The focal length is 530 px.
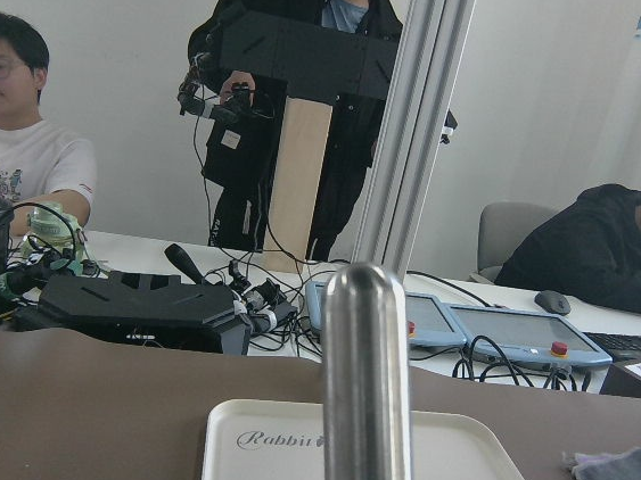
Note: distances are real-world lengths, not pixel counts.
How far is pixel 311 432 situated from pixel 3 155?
1.27 meters

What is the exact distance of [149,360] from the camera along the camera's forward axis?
61.0cm

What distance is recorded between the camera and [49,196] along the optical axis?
4.185 feet

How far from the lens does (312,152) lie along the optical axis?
1176mm

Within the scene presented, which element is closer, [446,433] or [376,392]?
[376,392]

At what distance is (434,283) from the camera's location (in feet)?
4.40

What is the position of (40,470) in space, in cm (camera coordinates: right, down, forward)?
(-22.7, 18.7, 42.8)

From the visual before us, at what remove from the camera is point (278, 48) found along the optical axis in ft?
3.60

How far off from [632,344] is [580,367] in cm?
25.1

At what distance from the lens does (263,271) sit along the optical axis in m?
1.21

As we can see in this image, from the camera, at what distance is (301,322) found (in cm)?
100.2

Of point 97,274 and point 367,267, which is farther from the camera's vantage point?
point 97,274

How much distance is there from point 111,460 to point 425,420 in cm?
32.2

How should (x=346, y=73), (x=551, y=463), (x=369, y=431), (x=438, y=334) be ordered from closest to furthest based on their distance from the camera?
(x=369, y=431), (x=551, y=463), (x=438, y=334), (x=346, y=73)

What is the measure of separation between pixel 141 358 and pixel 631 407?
642mm

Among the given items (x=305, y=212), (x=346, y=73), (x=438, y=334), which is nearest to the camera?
(x=438, y=334)

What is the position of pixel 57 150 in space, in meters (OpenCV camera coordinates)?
(-0.706, -0.240, 1.445)

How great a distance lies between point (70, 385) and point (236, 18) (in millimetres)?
802

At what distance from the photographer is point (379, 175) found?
1.862ft

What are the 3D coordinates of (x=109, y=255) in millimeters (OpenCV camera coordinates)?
(-456, 34, 1158)

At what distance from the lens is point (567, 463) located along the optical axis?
22.03 inches

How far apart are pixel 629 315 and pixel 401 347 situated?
153.4cm

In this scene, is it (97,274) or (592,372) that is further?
(592,372)
